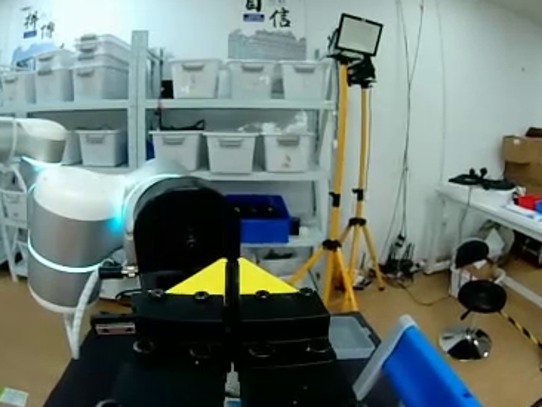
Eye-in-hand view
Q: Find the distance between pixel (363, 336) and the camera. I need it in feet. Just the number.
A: 2.1
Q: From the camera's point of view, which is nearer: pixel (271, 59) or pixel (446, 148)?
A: pixel (271, 59)
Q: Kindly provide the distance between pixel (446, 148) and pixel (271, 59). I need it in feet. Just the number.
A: 5.8
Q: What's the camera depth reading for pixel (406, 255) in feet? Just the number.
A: 8.7
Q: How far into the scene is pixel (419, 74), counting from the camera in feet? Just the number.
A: 7.6
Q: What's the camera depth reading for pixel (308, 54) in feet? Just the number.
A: 7.1
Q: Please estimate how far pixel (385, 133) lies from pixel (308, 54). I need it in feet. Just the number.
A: 2.9
